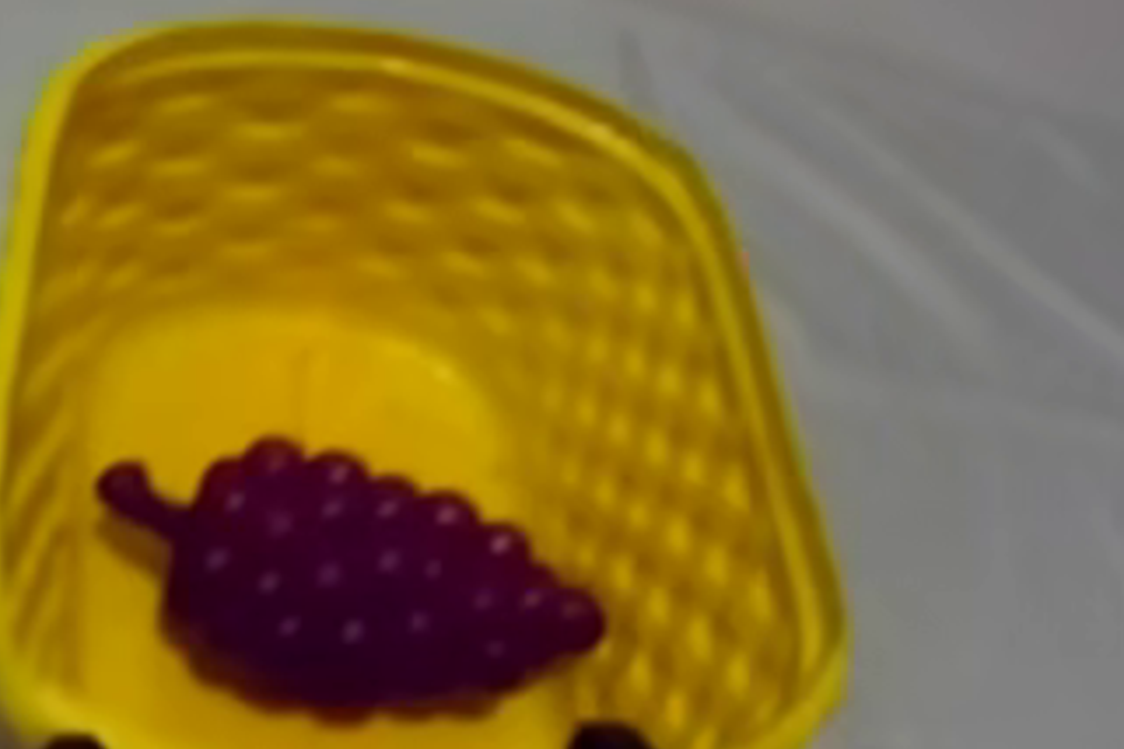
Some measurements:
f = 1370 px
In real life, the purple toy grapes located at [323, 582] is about 4 in long.
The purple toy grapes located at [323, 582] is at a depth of 13 in.
